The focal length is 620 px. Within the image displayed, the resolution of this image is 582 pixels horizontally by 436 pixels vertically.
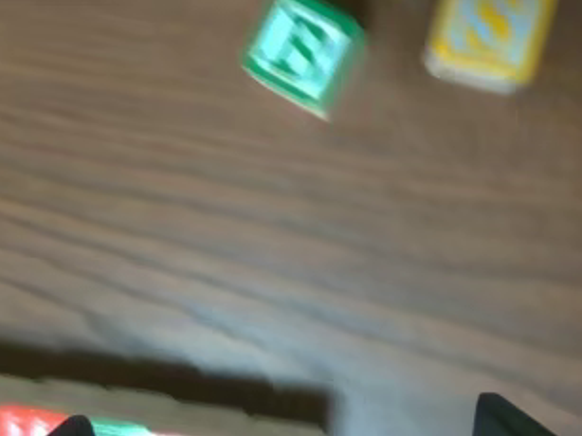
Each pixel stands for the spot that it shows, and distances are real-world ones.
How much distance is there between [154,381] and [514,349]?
14.1 centimetres

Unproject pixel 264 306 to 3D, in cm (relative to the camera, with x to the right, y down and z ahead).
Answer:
(-1.0, 3.4, 23.9)

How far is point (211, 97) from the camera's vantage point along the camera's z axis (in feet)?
0.77

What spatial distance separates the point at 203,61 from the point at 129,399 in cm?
13.6

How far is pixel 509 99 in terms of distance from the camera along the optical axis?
220 mm

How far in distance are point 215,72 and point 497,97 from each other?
0.10 metres

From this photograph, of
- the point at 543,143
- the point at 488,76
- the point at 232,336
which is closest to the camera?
the point at 488,76

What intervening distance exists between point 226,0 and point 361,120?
0.07m

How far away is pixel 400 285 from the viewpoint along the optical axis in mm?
231

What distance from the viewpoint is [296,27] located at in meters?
0.20

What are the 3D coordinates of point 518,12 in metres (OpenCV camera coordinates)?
(0.069, -0.062, 0.190)

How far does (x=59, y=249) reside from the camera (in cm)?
25.0

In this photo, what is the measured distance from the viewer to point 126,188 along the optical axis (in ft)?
0.80

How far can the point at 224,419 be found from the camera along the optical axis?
0.781 ft

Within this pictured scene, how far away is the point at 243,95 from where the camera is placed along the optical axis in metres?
0.23

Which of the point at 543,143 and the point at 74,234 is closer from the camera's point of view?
the point at 543,143

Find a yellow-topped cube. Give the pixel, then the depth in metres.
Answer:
(491,23), 0.191 metres

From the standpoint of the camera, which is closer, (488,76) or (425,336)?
(488,76)
